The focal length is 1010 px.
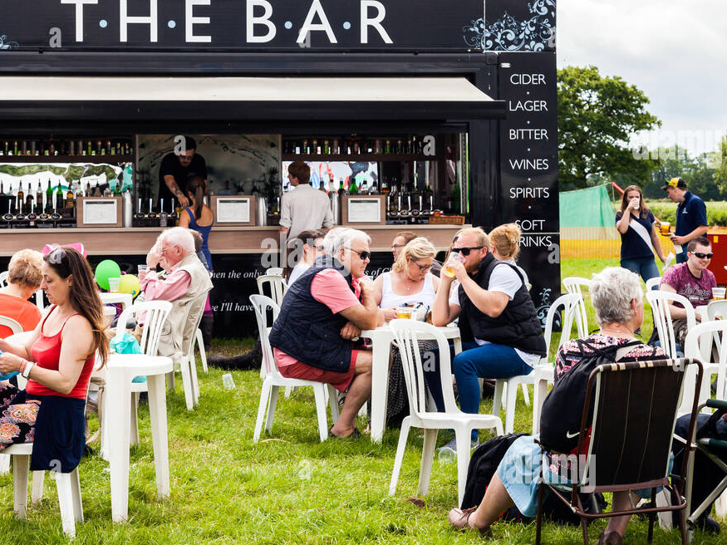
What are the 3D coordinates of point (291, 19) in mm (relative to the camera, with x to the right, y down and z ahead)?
(-689, -2405, 9598)

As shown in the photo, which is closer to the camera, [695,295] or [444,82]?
[695,295]

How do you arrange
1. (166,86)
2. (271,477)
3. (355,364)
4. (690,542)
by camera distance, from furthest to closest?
(166,86) > (355,364) > (271,477) > (690,542)

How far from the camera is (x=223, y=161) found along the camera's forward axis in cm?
1074

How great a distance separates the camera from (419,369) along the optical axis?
15.4 ft

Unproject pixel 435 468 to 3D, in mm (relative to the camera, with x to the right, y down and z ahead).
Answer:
(373, 1012, 5217)

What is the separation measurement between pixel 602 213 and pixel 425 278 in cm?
1970

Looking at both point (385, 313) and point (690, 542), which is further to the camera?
point (385, 313)

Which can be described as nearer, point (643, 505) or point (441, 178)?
point (643, 505)

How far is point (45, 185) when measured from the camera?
10286 millimetres

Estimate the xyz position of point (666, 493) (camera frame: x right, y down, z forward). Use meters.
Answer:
(1.23, 0.90, 4.16)

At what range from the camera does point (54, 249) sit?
3958 millimetres

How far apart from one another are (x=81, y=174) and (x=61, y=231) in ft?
5.17

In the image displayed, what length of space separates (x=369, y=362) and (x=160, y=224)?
4.39m

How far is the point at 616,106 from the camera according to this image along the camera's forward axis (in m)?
40.2

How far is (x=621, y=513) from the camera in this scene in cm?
362

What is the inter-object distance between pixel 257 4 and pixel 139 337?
177 inches

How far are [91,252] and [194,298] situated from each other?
306cm

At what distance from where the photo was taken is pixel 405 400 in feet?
19.7

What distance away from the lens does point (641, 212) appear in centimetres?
956

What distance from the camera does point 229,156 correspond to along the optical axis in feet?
35.2

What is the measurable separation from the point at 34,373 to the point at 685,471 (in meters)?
2.51

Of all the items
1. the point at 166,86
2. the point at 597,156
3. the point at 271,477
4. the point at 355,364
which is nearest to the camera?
the point at 271,477
